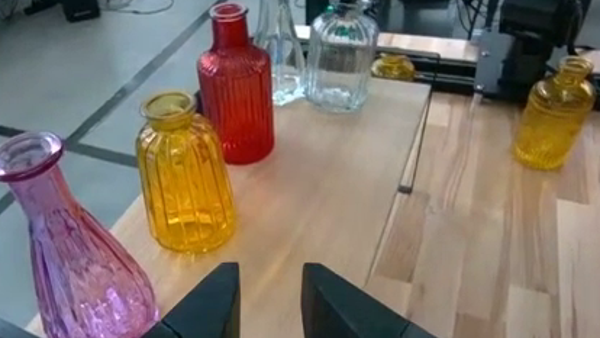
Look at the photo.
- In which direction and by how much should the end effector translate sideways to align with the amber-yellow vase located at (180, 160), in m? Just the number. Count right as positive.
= -0.044
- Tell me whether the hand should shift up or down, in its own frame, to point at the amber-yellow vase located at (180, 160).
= down
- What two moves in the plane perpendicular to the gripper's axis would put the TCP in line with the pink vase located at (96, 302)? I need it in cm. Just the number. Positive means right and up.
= (-8.4, -8.0)
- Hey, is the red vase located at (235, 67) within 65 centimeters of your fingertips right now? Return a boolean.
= True
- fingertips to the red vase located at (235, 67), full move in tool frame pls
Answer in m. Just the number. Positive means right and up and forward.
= (-0.010, 0.031, 0.274)
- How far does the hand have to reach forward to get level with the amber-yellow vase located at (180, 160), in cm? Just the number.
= 19.2
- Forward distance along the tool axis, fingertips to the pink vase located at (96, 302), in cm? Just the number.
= 12.1
